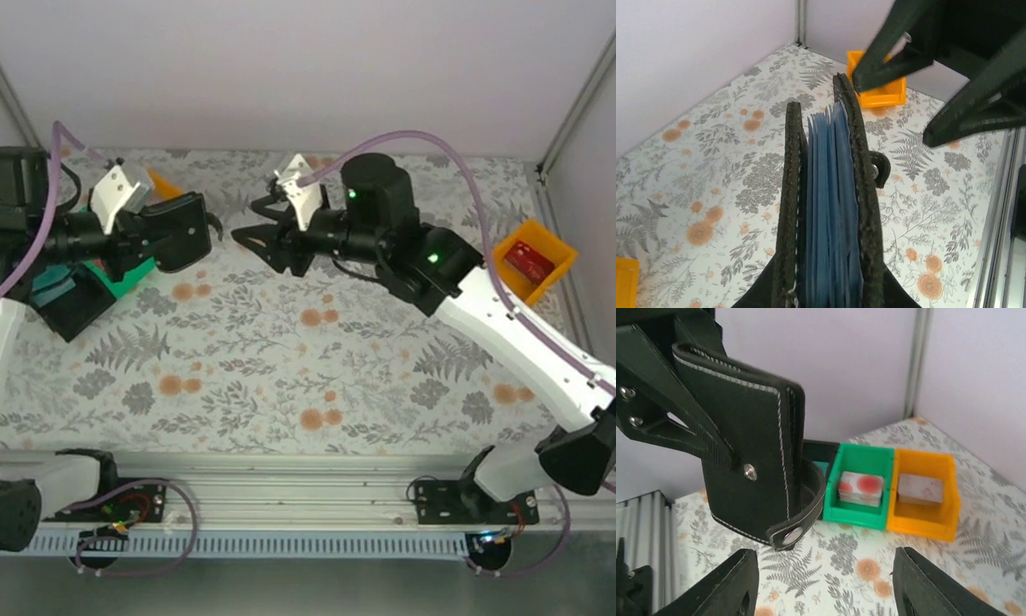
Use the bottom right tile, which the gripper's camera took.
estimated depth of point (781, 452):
11.8 cm
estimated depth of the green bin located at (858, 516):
52.3 cm
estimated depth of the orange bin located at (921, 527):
49.5 cm
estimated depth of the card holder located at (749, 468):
13.5 cm
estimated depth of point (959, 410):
68.1 cm
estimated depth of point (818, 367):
64.9 cm
